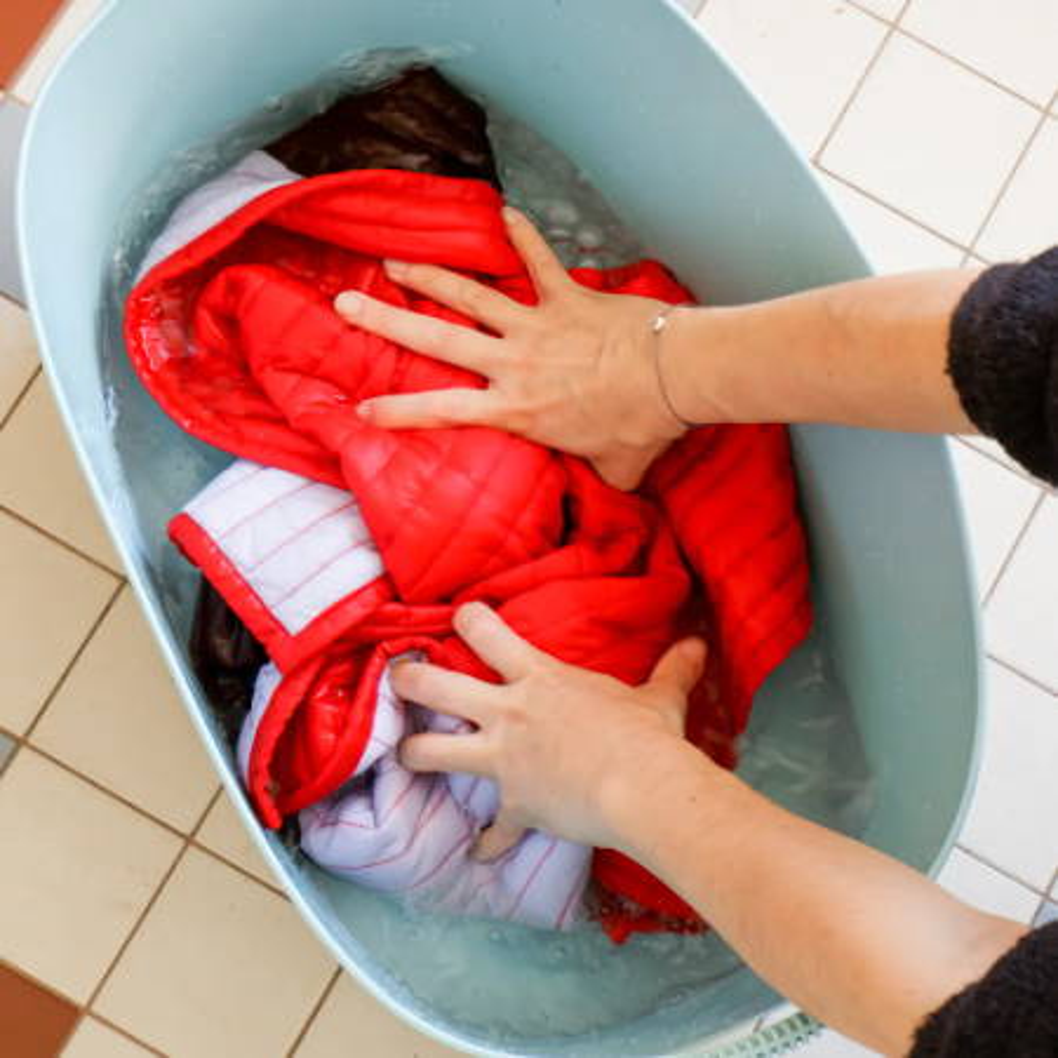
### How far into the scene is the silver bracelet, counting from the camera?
34.6 inches

